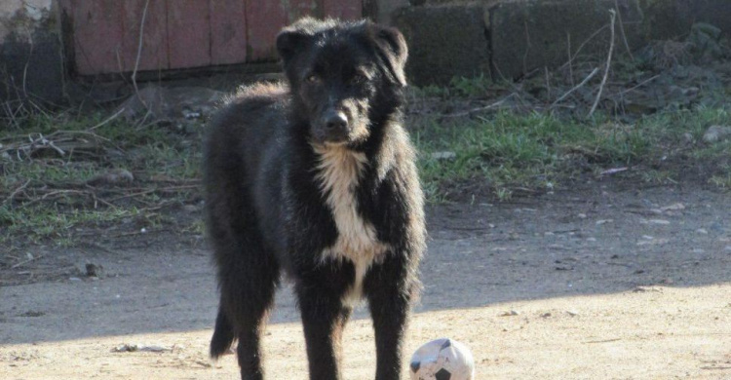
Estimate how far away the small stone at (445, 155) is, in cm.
1586.7
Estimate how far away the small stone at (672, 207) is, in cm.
1430.5
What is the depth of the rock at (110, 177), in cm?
1528.9
